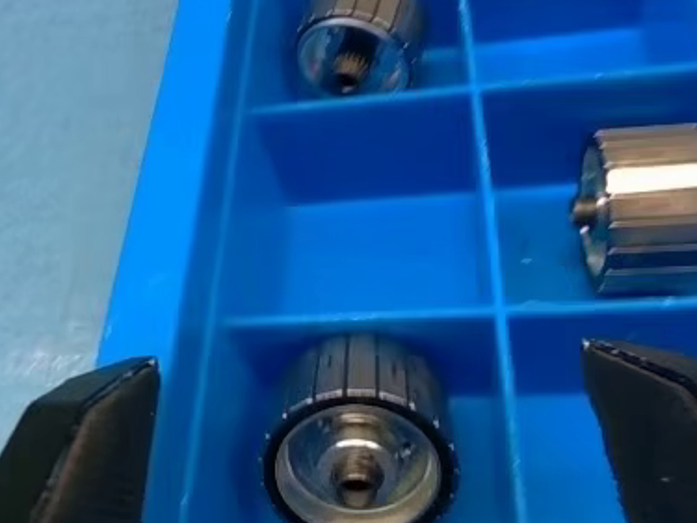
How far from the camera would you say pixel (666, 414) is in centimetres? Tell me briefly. Seen from the camera, pixel (666, 414) lies at a depth of 8.3cm.
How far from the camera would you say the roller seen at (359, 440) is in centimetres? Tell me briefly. Seen from the camera, the roller seen at (359, 440) lies at a depth of 13.0cm.
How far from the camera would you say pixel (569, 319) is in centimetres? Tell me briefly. Seen from the camera, pixel (569, 319) lies at a depth of 13.3cm.
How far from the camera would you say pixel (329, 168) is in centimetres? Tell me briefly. Seen from the camera, pixel (329, 168) lies at a depth of 17.9cm.
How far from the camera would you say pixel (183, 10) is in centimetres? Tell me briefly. Seen from the camera, pixel (183, 10) lies at a depth of 16.1cm.
